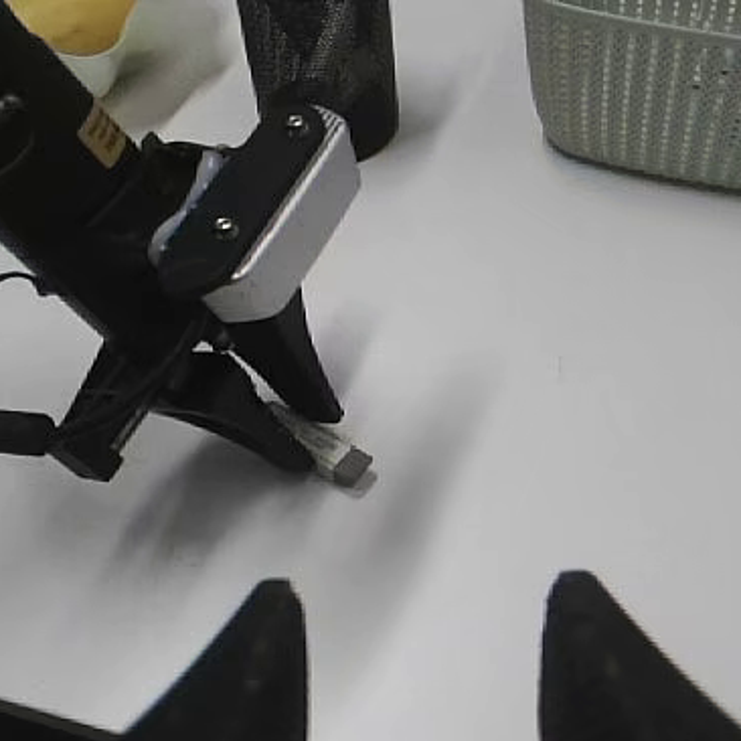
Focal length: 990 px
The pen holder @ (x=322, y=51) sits 0.41 meters from the gripper's fingertips.
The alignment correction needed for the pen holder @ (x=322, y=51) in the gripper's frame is 0.04 meters left and 0.05 meters up.
